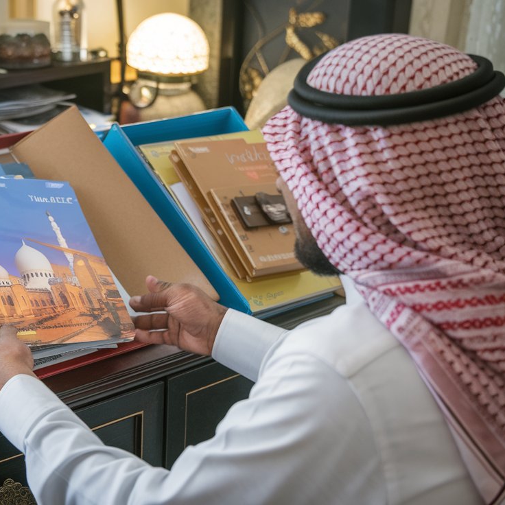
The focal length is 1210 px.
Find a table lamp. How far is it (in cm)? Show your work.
Position in the image: (167, 66)
Opposite edges: (160, 118), (172, 13)
Size in the image = sqrt((172 - 160)**2 + (118 - 13)**2) = 106 px
Actual size ~ 25.3 cm
Distance from the camera = focal length * actual size / size in the image = 1210 * 25.3 / 106 = 288.8 cm
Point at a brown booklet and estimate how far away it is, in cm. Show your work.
Position in the image: (219, 210)
Opposite edges: (202, 141), (278, 272)
Size in the image = sqrt((278 - 202)**2 + (272 - 141)**2) = 151 px
Actual size ~ 23.7 cm
Distance from the camera = focal length * actual size / size in the image = 1210 * 23.7 / 151 = 189.9 cm
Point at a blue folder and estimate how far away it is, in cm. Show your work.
Position in the image: (158, 192)
Opposite edges: (155, 121), (225, 305)
Size in the image = sqrt((225 - 155)**2 + (305 - 121)**2) = 197 px
Actual size ~ 31.2 cm
Distance from the camera = focal length * actual size / size in the image = 1210 * 31.2 / 197 = 191.6 cm
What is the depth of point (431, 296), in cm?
134.5
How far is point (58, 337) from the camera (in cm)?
160.5
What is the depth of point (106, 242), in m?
1.793
